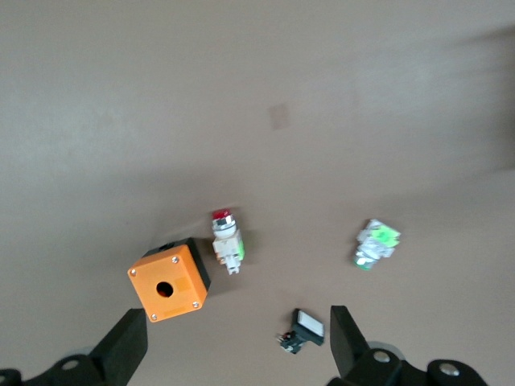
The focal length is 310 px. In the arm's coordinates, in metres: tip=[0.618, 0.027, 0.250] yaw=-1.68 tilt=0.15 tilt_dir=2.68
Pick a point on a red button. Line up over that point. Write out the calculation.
Red button: pixel (226, 240)
Spot straight below the gripper: (262, 198)
Gap right in the image ≈ -0.045 m
Gap up in the image ≈ -0.047 m
Image right, in the arm's axes = (cos(yaw), sin(yaw)) = (cos(-1.68), sin(-1.68)) = (-0.109, -0.994)
Image up, in the arm's axes = (-sin(yaw), cos(yaw)) = (0.994, -0.109)
Move = gap right × image right + gap up × image up = -0.045 × (-0.109, -0.994) + (-0.047) × (0.994, -0.109) = (-0.042, 0.050) m
Target = tip + move = (0.618, 0.027) + (-0.042, 0.050) = (0.576, 0.077) m
Distance to move = √((-0.042)² + 0.050²) = 0.065 m
Lined up to begin with (within 0.02 m)? 0.065 ≥ 0.02, so no
